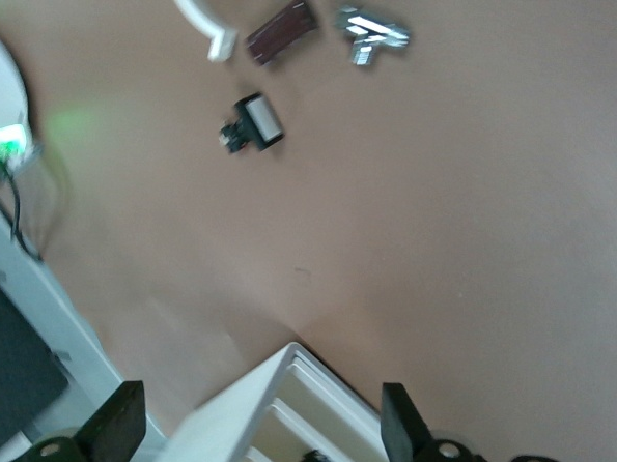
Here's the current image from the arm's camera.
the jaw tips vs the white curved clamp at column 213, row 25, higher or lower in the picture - lower
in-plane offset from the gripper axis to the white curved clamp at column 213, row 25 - 2 in left / 10 in up
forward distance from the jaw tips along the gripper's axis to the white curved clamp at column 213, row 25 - 9 in
